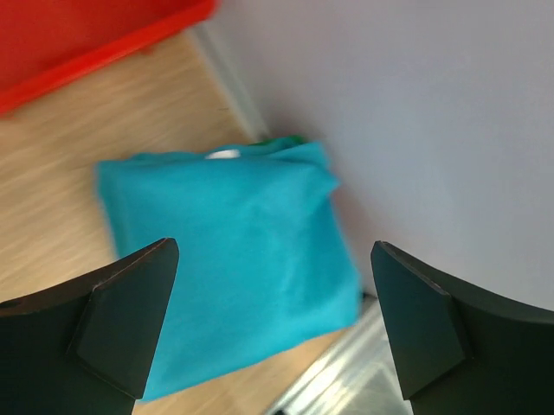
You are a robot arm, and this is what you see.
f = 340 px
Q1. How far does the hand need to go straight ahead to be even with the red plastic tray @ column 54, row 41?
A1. 25.8 cm.

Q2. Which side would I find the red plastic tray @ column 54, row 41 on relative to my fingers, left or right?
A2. Left.

